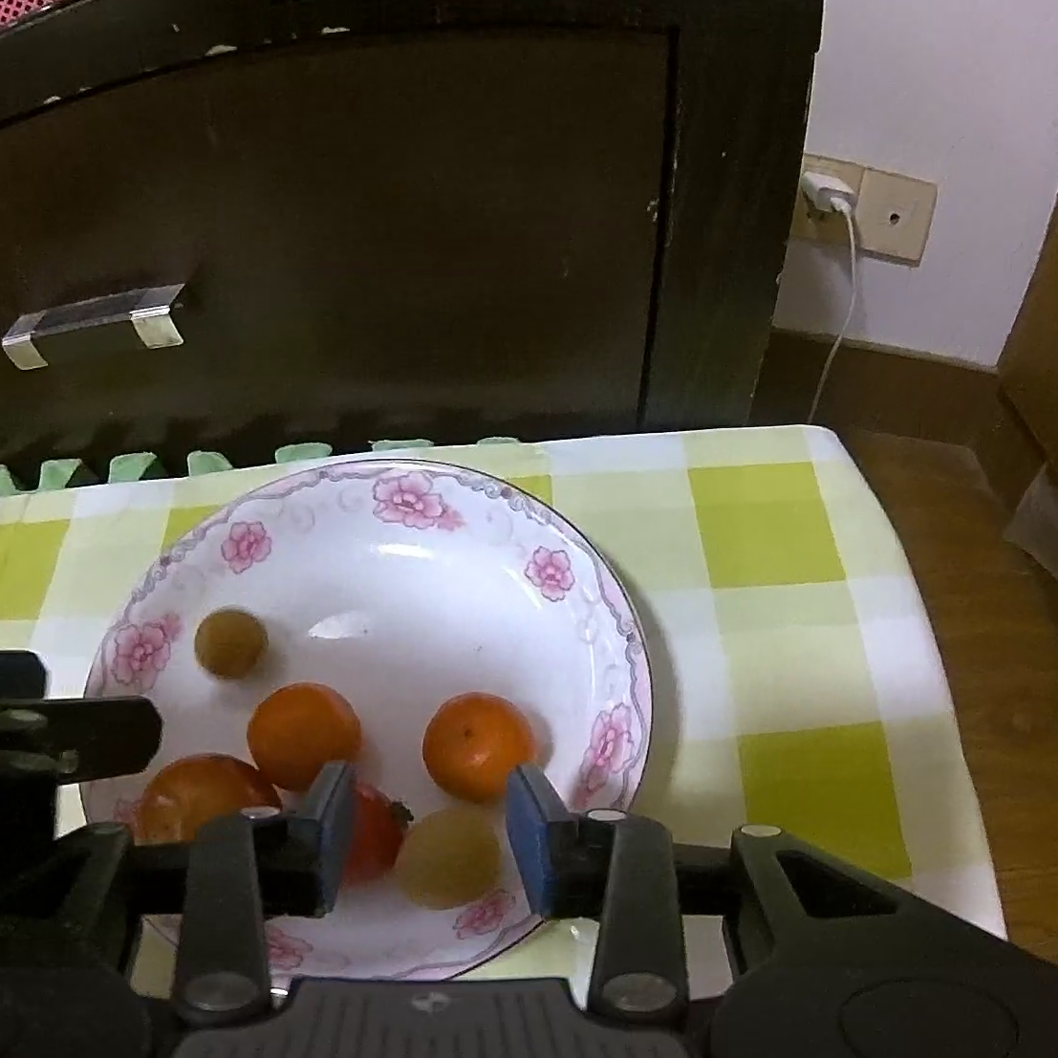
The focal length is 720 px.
From this photo, how wide is the small brown fruit (millimetres)? Roughly is fine.
27mm
Say the depth of the pale brown kiwi. Answer in millimetres. Roughly is fine.
181mm
What is the depth value of the metal handle (millimetres)? Roughly is fine.
249mm
